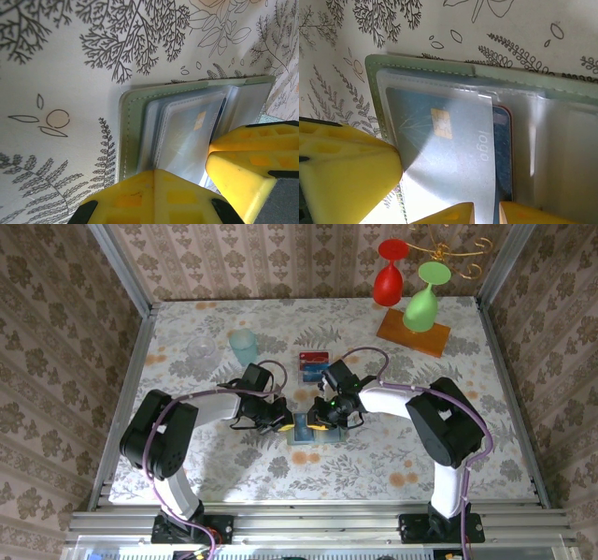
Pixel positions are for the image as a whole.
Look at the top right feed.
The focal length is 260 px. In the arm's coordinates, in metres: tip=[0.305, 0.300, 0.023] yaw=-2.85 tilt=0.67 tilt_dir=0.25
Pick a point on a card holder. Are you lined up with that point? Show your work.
Card holder: pixel (436, 64)
Where the gripper would land, going straight down: (494, 208)
Error right in the picture ≈ -0.028 m
Error up in the picture ≈ 0.049 m
Picture right, in the arm's axes = (cos(yaw), sin(yaw)) = (cos(-2.85), sin(-2.85)) = (-0.958, -0.287)
Picture up, in the arm's axes = (-sin(yaw), cos(yaw)) = (0.287, -0.958)
Move = error right × picture right + error up × picture up = -0.028 × (-0.958, -0.287) + 0.049 × (0.287, -0.958) = (0.041, -0.039) m
New position = tip + move = (0.305, 0.300) + (0.041, -0.039) = (0.346, 0.261) m
Length of the move = √(0.041² + (-0.039)²) = 0.057 m
Lined up (within 0.02 m)? 0.057 ≥ 0.02, so no
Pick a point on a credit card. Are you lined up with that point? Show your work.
Credit card: pixel (452, 148)
Where the gripper would land, going straight down: (494, 208)
Error right in the picture ≈ -0.018 m
Error up in the picture ≈ 0.020 m
Picture right, in the arm's axes = (cos(yaw), sin(yaw)) = (cos(-2.85), sin(-2.85)) = (-0.958, -0.287)
Picture up, in the arm's axes = (-sin(yaw), cos(yaw)) = (0.287, -0.958)
Move = error right × picture right + error up × picture up = -0.018 × (-0.958, -0.287) + 0.020 × (0.287, -0.958) = (0.023, -0.014) m
New position = tip + move = (0.305, 0.300) + (0.023, -0.014) = (0.328, 0.286) m
Length of the move = √(0.023² + (-0.014)²) = 0.027 m
Lined up (within 0.02 m)? 0.027 ≥ 0.02, so no
